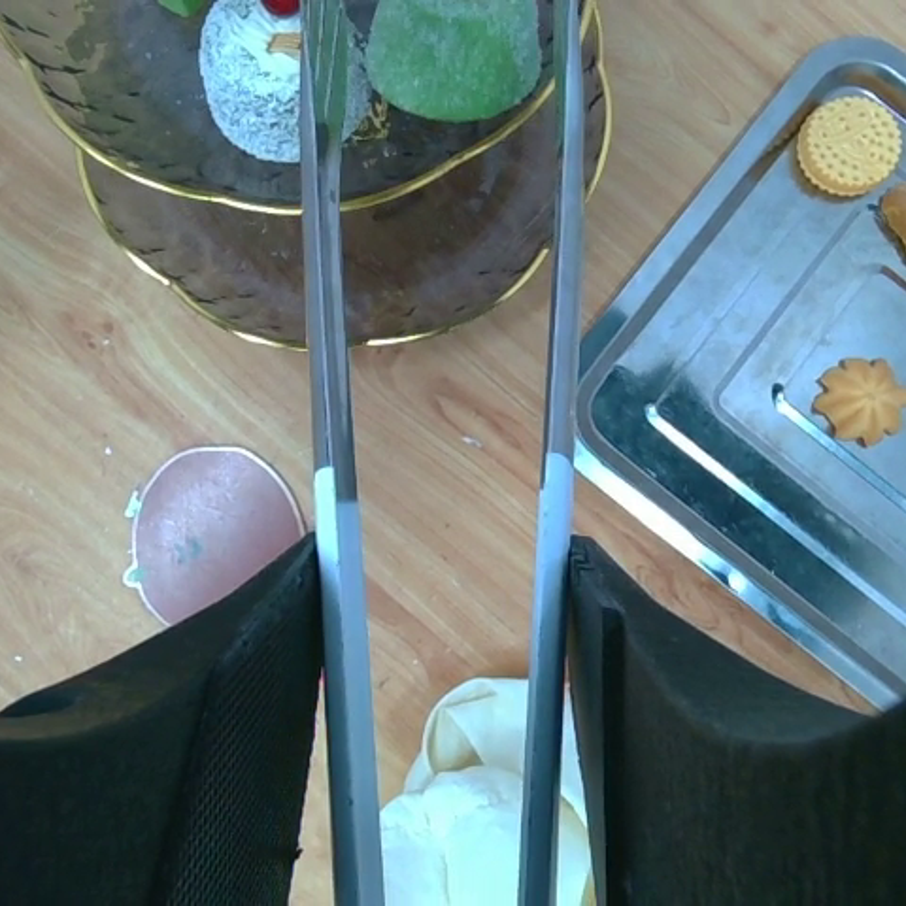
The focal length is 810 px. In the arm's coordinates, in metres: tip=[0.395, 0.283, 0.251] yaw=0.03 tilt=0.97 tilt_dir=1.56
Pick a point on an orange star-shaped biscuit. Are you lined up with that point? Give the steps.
Orange star-shaped biscuit: at (859, 401)
Going straight down, the gripper lands at: (448, 539)
Error right in the image ~ 0.196 m
Error up in the image ~ 0.065 m
Image right, in the arm's axes = (cos(yaw), sin(yaw)) = (cos(0.03), sin(0.03)) = (1.000, 0.030)
Image up, in the arm's axes = (-sin(yaw), cos(yaw)) = (-0.030, 1.000)
Move = error right * image right + error up * image up = 0.196 * (1.000, 0.030) + 0.065 * (-0.030, 1.000) = (0.194, 0.071) m
Target = tip + move = (0.395, 0.283) + (0.194, 0.071) = (0.589, 0.354) m
Distance to move = sqrt(0.194**2 + 0.071**2) = 0.207 m
Lined up (within 0.02 m)? 0.207 >= 0.02, so no
